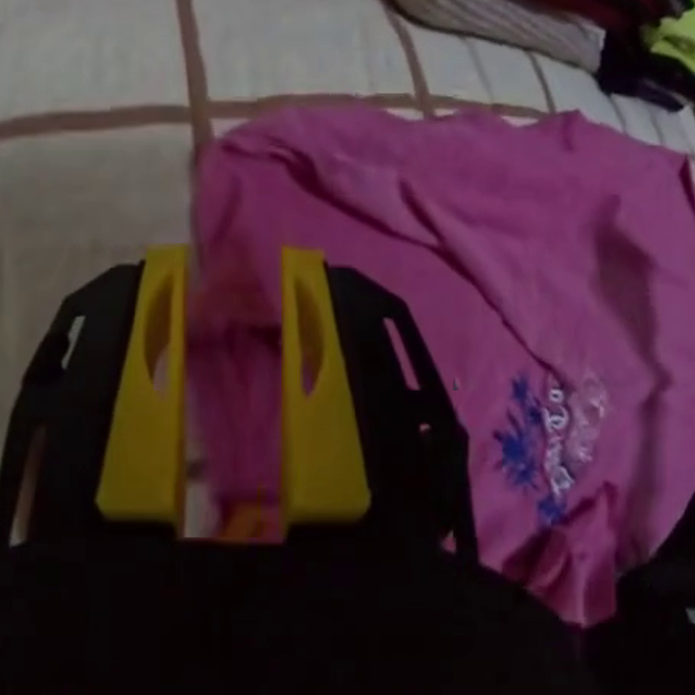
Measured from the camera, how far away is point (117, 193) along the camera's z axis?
0.609 ft

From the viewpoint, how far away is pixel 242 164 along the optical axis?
0.697ft

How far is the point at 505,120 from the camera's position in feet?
1.14

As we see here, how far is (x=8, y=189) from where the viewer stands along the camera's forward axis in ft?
0.52

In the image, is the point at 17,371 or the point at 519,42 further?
the point at 519,42

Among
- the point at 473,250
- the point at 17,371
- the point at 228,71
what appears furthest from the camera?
the point at 473,250

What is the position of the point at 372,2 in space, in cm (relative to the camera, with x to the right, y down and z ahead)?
(4.1, -27.6, 28.4)

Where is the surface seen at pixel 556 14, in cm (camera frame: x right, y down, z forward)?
(23.0, -29.4, 32.0)

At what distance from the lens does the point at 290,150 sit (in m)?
0.22

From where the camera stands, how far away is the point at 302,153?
22.5 cm

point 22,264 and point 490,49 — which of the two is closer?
point 22,264

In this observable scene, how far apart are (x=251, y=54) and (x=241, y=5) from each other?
0.05 metres

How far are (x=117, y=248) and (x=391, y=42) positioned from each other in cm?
26.8

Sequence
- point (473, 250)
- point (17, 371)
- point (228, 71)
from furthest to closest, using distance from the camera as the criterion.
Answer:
point (473, 250) → point (228, 71) → point (17, 371)

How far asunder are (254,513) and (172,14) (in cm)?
30.3

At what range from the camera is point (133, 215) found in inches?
7.48

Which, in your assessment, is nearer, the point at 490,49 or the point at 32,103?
the point at 32,103

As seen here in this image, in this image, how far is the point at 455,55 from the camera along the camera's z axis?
0.33 meters

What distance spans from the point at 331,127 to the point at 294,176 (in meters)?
0.04

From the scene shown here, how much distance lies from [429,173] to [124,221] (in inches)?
7.69

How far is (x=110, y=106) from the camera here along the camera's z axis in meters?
0.18

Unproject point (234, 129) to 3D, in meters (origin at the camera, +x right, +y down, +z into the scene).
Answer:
(-0.058, -0.120, 0.209)

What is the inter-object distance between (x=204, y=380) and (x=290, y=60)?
21.1cm
